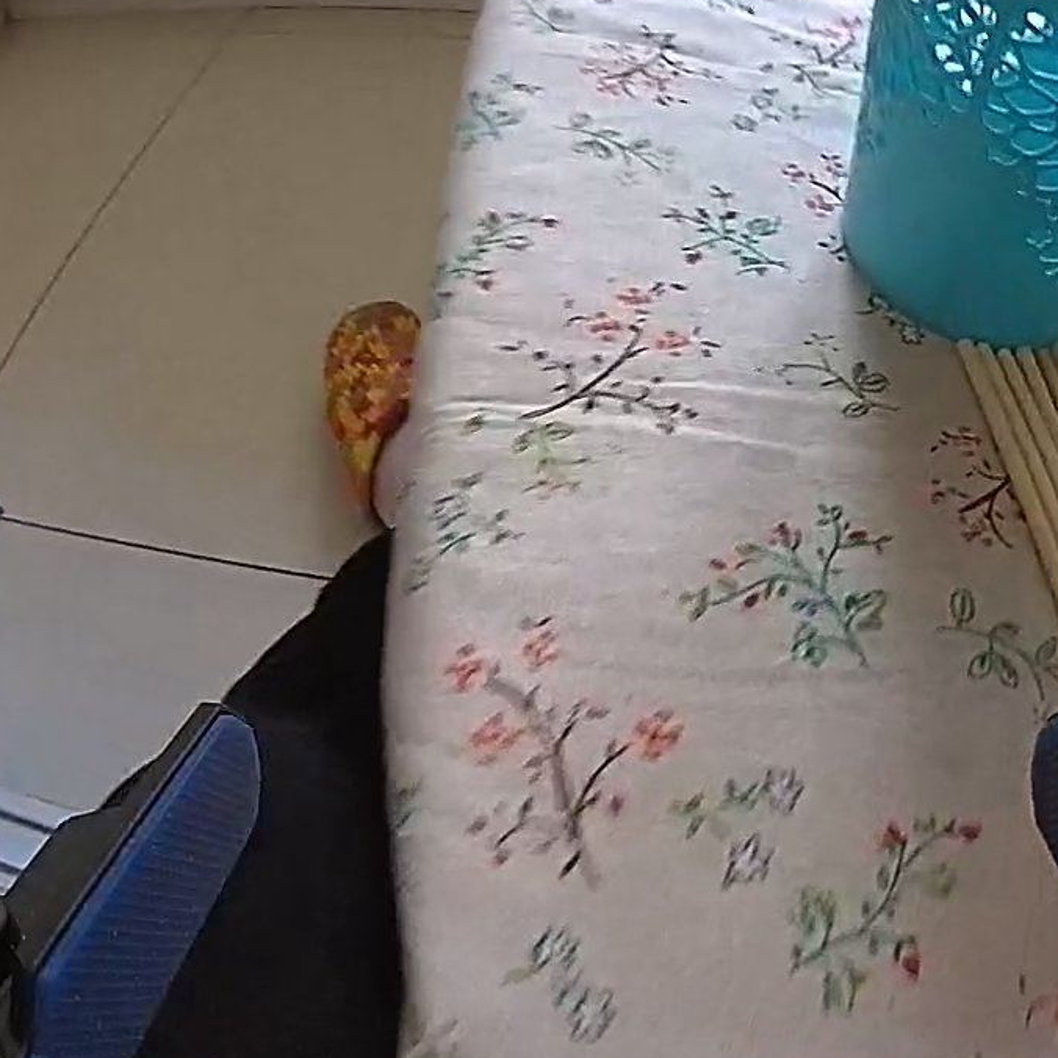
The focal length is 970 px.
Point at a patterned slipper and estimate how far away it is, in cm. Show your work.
Location: (373, 348)
Endpoints: (352, 492), (378, 302)
Span in the image = √((378 - 352)² + (492 - 302)²) = 192 px
True span ≈ 15.3 cm
Distance = focal length × true span / span in the image = 970 × 15.3 / 192 = 77.3 cm
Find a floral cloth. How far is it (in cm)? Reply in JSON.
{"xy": [755, 969], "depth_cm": 17.7}
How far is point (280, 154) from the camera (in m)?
1.001
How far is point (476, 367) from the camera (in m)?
0.272
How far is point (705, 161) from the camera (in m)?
0.341
